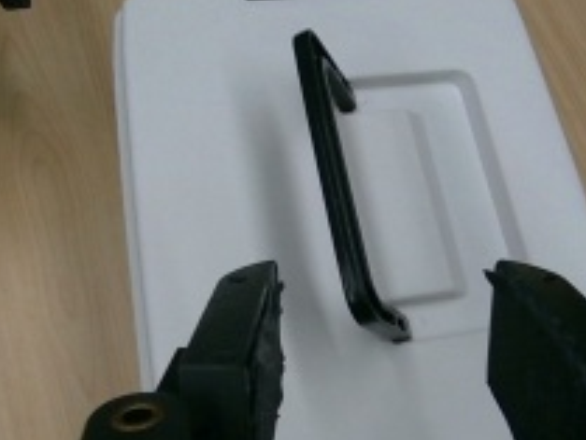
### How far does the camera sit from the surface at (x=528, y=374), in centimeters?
around 8.2 cm

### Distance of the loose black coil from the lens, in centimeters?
I don't see any loose black coil in this image.

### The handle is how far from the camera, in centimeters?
around 19.2 cm

